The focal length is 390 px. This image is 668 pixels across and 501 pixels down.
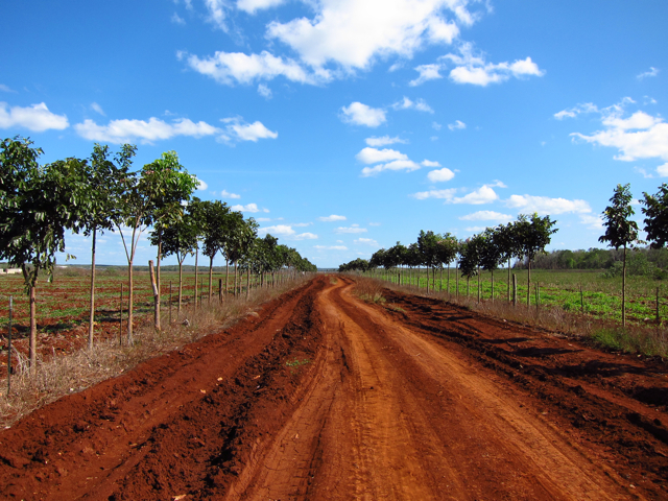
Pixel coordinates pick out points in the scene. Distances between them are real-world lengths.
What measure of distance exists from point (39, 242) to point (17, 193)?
983 mm

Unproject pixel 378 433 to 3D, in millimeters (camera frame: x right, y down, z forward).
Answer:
(695, 2870, 6121)

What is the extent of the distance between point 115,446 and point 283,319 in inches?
559

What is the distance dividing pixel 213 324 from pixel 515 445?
1272 cm

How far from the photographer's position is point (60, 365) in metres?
7.63

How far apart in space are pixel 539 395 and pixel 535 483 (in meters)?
3.66

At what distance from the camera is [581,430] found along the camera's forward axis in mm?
6180

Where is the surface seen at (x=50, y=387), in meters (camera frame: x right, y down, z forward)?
(-5.18, 2.51, 7.15)

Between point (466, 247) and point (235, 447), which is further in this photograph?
point (466, 247)

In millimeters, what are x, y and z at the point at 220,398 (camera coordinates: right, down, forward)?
(-2230, 2909, 7695)

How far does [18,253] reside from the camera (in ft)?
24.0

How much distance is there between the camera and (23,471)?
481 cm

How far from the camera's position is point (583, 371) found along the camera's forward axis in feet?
31.1

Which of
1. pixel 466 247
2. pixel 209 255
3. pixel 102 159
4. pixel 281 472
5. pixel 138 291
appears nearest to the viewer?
pixel 281 472

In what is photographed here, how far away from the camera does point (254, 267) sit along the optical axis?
34156 mm

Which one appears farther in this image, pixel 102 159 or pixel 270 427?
pixel 102 159

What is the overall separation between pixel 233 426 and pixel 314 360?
499cm

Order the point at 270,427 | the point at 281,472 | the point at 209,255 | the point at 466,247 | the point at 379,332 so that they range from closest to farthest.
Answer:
the point at 281,472, the point at 270,427, the point at 379,332, the point at 209,255, the point at 466,247

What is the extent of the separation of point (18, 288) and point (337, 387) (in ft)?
155

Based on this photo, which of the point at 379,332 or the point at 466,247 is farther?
the point at 466,247

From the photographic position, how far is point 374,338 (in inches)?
569

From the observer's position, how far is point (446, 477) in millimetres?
4789

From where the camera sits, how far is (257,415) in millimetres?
6555
